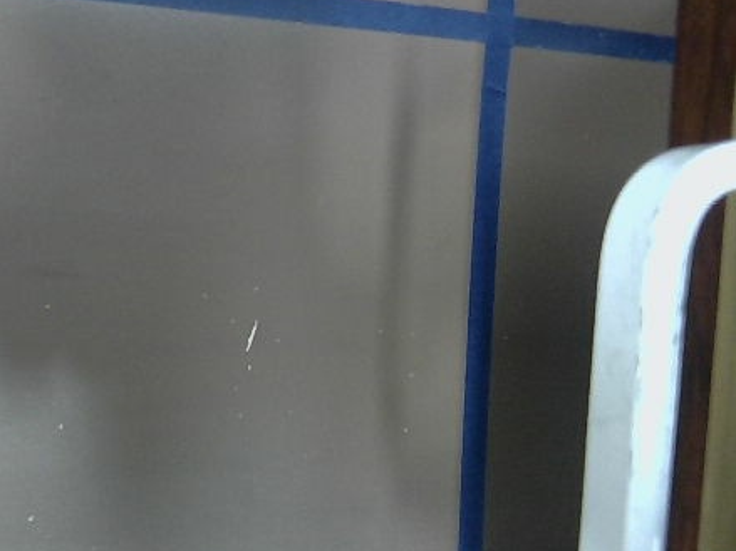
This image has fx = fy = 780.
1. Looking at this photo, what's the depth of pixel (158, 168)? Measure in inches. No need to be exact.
9
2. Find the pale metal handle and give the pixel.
(627, 406)
